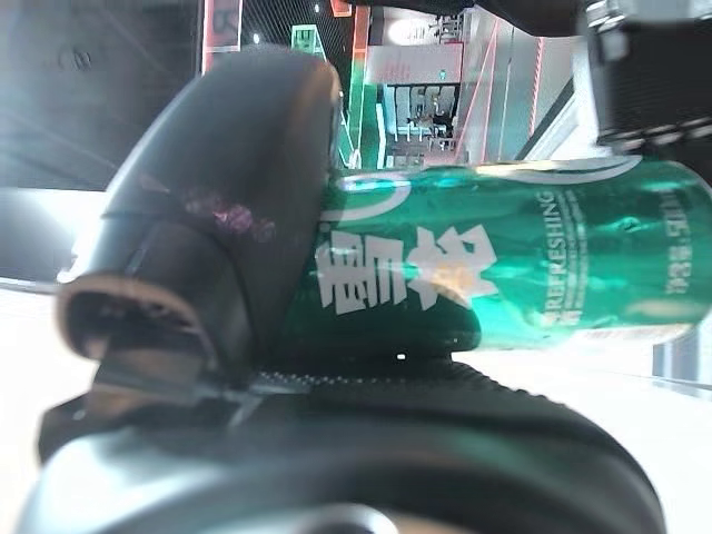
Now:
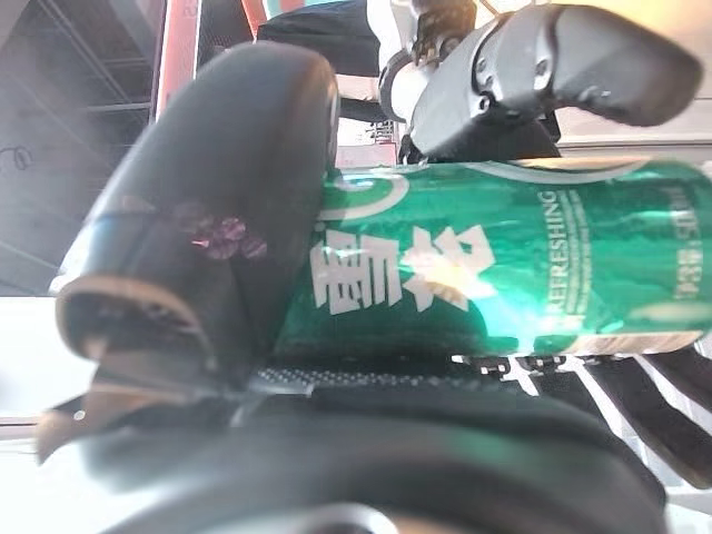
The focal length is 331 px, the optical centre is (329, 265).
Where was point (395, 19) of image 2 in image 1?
out of view
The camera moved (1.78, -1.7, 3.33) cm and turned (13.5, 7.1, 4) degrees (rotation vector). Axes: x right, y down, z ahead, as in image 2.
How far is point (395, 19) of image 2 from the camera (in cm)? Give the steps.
In image 1: out of view, so can't triangulate
Depth by eye: about 23.4 cm
